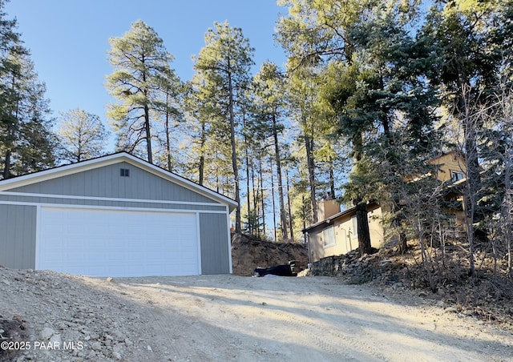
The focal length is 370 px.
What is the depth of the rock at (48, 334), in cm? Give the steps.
Edge pixels: (40, 333), (54, 333)
Physical span ≈ 16.9 cm
Span in pixels = 54 - 40 = 14 px
Depth = focal length × physical span / span in pixels = 370 × 16.9 / 14 = 446.6 cm
